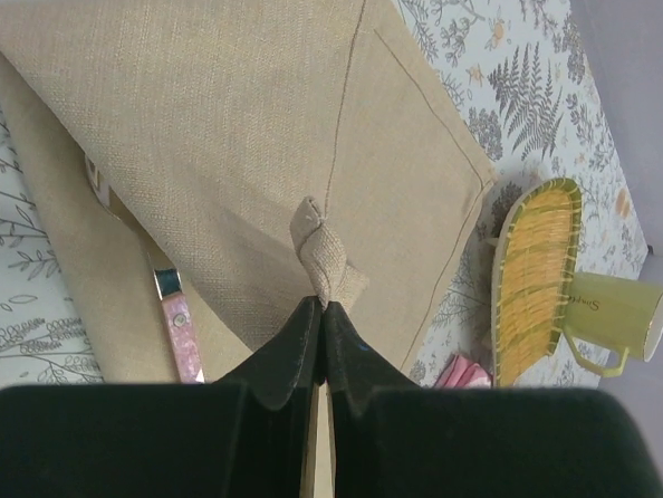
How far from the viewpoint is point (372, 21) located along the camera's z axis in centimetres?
26.4

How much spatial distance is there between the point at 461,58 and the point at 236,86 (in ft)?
0.650

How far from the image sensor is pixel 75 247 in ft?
0.588

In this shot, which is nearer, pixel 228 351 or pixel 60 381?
pixel 60 381

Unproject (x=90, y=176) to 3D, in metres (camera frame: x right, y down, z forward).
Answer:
(-0.098, -0.029, 0.177)

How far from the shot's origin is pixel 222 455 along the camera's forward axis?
0.099ft

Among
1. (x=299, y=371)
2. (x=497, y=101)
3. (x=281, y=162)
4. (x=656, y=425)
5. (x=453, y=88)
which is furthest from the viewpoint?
(x=656, y=425)

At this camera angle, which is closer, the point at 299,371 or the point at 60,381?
the point at 299,371

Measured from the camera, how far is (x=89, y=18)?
16.4 centimetres

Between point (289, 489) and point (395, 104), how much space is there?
0.264 metres

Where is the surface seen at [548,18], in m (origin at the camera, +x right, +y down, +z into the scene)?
(0.199, -0.212, 0.404)

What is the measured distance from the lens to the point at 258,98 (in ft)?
0.717

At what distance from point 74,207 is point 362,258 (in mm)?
177

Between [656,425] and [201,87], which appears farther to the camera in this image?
[656,425]

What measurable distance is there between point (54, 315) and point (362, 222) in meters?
0.182

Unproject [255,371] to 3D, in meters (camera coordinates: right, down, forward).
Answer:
(-0.015, 0.024, 0.084)

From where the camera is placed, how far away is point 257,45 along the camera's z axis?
21.4 cm

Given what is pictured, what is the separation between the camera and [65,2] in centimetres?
16.1

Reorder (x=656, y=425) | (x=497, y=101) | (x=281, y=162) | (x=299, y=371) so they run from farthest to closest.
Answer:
(x=656, y=425) → (x=497, y=101) → (x=281, y=162) → (x=299, y=371)

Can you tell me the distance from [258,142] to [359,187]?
83 mm

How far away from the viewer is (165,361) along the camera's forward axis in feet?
0.698

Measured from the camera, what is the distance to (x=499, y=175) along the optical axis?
15.79 inches

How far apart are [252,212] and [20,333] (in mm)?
111
